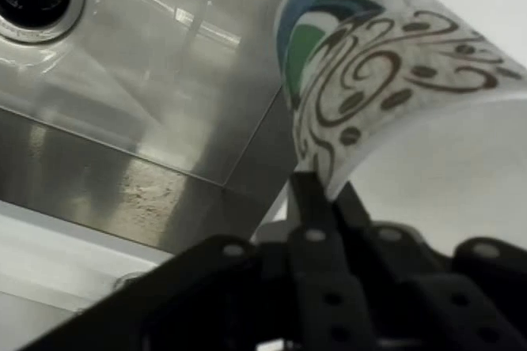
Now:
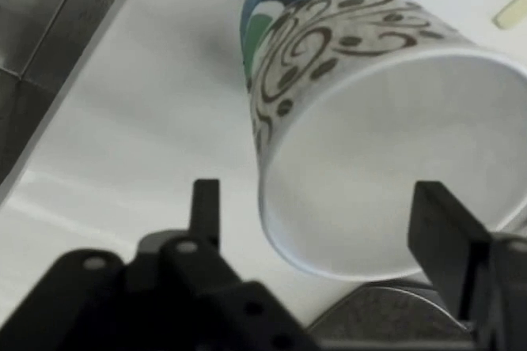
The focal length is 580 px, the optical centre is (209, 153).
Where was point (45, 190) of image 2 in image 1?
hidden
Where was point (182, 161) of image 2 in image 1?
hidden
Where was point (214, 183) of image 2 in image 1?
moved
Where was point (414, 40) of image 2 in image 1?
moved
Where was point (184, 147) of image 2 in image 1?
hidden
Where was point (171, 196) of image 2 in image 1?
hidden
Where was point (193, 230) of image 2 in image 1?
on the gripper
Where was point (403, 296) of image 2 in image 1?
hidden
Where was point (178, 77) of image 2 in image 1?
hidden
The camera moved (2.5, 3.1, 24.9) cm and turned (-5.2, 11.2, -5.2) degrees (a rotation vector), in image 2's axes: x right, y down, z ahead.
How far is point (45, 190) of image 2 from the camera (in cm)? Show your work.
Match in image 1: hidden, so can't triangulate
Depth ≈ 30.2 cm
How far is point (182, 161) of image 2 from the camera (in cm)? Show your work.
Match in image 1: hidden, so can't triangulate
Depth ≈ 30.1 cm
